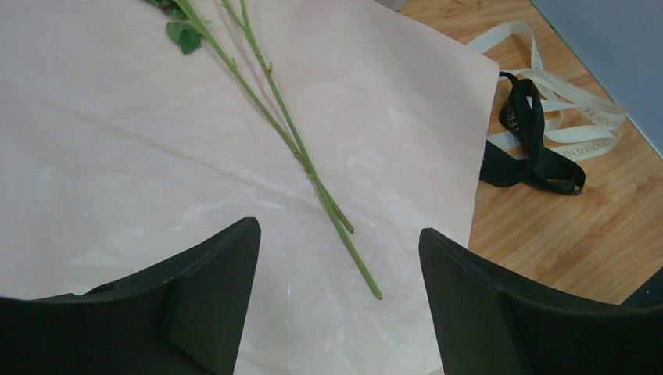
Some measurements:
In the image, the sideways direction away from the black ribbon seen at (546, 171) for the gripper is left.
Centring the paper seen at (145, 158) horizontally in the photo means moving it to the right.
